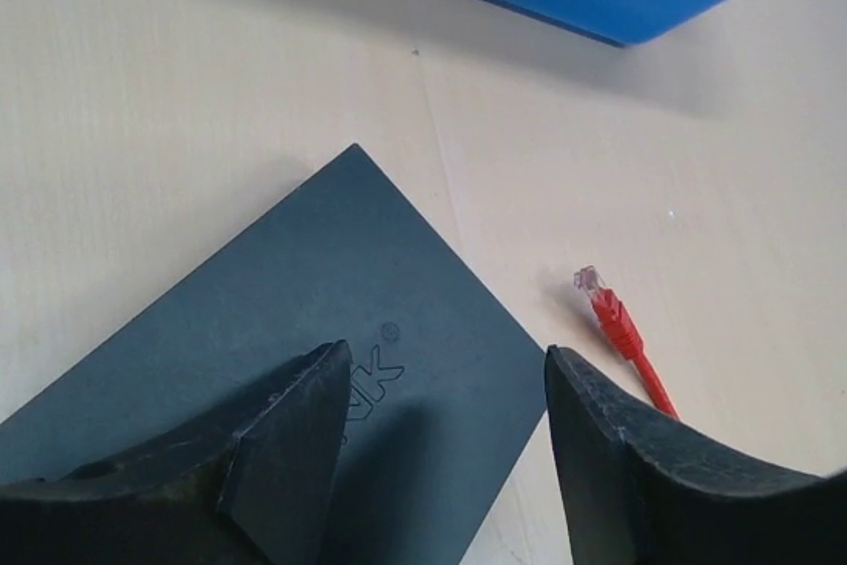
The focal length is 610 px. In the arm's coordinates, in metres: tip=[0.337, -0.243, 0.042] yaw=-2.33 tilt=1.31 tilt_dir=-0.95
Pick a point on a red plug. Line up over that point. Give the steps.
Red plug: at (619, 326)
Spot straight below the gripper: (413, 370)
Error right in the picture: about 0.096 m
Error up in the picture: about 0.032 m
Picture right, in the arm's axes = (cos(yaw), sin(yaw)) = (cos(-2.33), sin(-2.33)) = (-0.688, -0.725)
Picture up, in the arm's axes = (-sin(yaw), cos(yaw)) = (0.725, -0.688)
Move = error right * picture right + error up * picture up = 0.096 * (-0.688, -0.725) + 0.032 * (0.725, -0.688) = (-0.043, -0.092) m
Goal = tip + move = (0.337, -0.243) + (-0.043, -0.092) = (0.294, -0.335) m
Distance to move = sqrt((-0.043)^2 + (-0.092)^2) = 0.102 m
Lined up before moving (within 0.02 m)? 0.102 >= 0.02, so no
